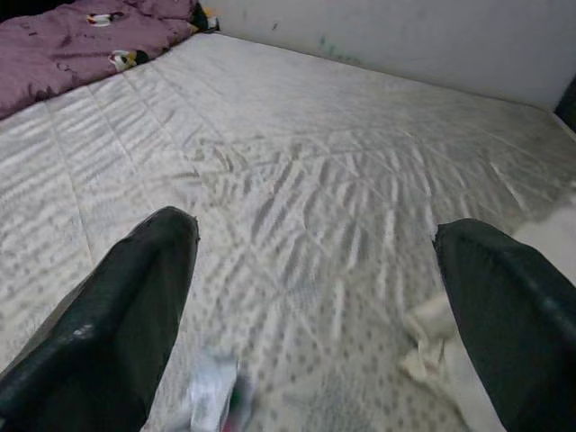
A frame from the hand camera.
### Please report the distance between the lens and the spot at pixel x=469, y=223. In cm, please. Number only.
9.4

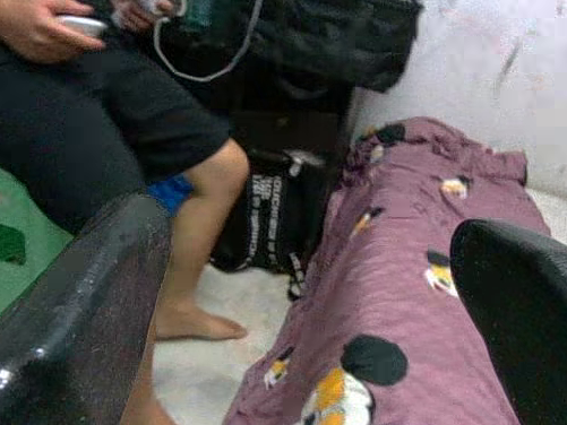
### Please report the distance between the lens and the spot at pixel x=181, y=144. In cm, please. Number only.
87.1

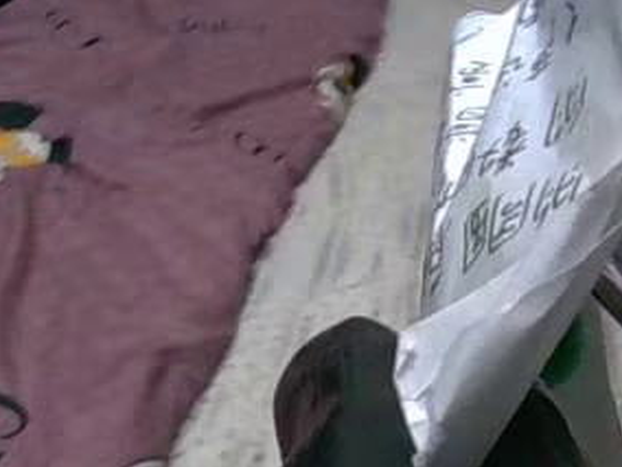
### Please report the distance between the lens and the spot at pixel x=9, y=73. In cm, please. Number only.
88.1

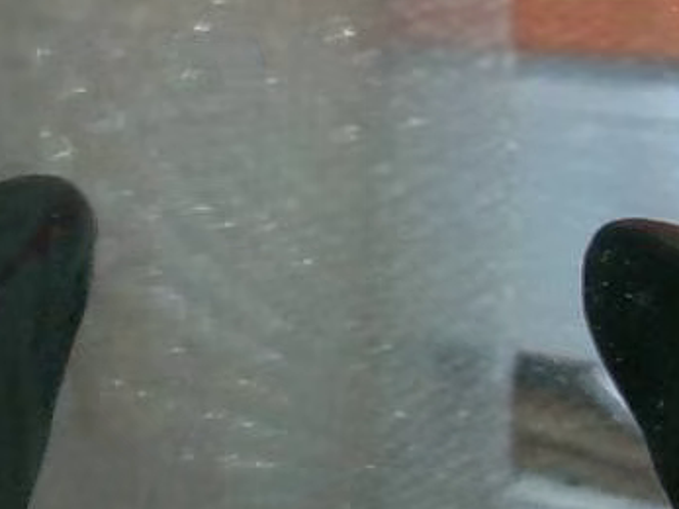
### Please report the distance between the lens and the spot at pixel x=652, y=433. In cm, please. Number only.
9.2

